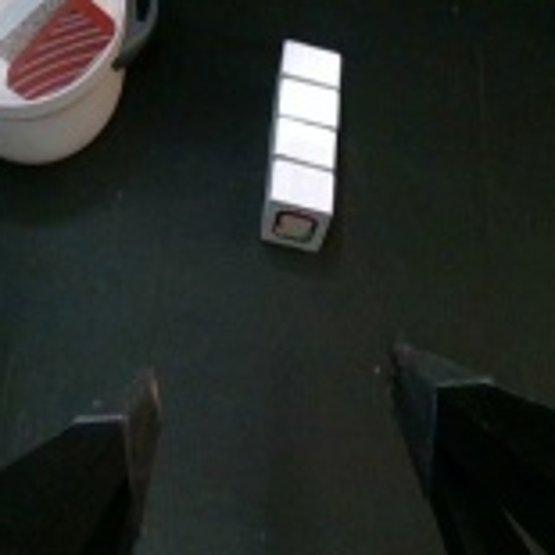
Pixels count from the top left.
20 cm — is the spot at column 69, row 313 closer than that to the camera?
No.
Compute the depth of the spot at column 449, row 334 in camera coordinates.
The distance between the camera and the spot at column 449, row 334 comes out to 34.2 cm.
dist the white segmented box at column 306, row 141 to the spot at column 449, row 334?
A straight line from the white segmented box at column 306, row 141 to the spot at column 449, row 334 would be 12.3 cm long.
Camera-to-white segmented box at column 306, row 141 range?
The distance from the camera to the white segmented box at column 306, row 141 is 32.7 cm.
What distance separates the spot at column 84, row 295 from the camera?
The estimated depth of the spot at column 84, row 295 from the camera is 31.3 cm.
Quick check: how far is the spot at column 84, row 295 from the spot at column 338, row 334?
The Euclidean distance from the spot at column 84, row 295 to the spot at column 338, row 334 measures 14.6 cm.
